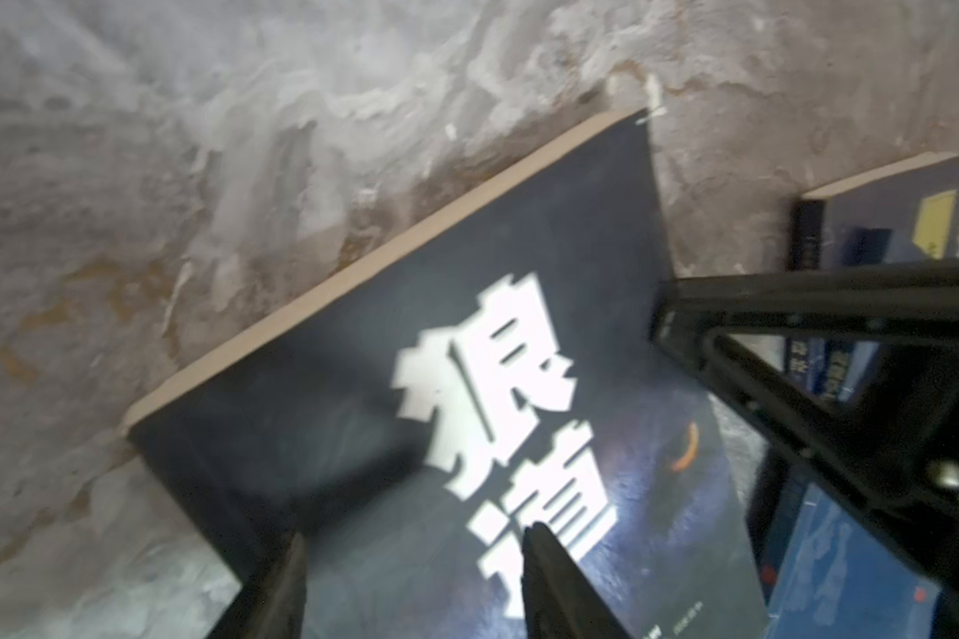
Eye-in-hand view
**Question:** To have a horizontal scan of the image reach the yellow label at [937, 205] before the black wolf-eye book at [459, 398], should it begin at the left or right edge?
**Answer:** Right

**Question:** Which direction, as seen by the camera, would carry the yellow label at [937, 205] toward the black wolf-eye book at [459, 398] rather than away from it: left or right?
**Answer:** Left

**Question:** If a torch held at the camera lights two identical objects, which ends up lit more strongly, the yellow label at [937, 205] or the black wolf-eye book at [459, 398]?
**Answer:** The black wolf-eye book

